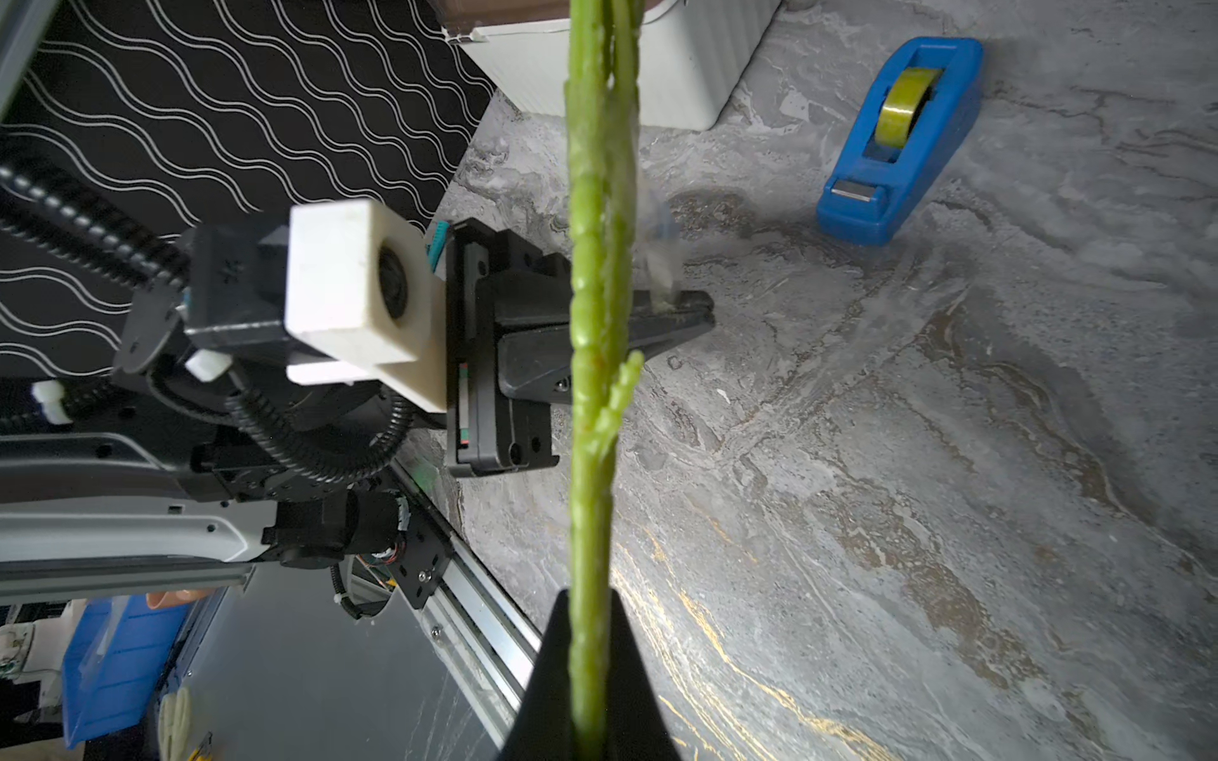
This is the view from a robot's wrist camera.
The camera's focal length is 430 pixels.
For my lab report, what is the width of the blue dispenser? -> around 6.5cm
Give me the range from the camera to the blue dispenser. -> around 27.9cm
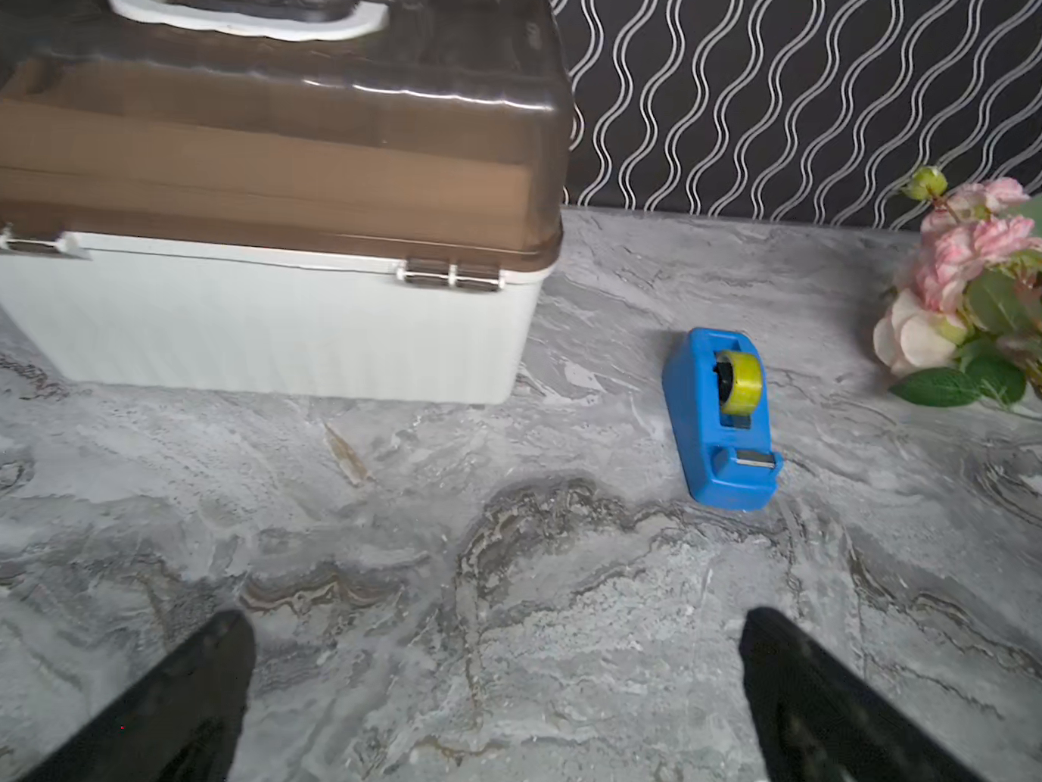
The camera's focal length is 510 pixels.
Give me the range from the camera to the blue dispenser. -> around 35.3cm
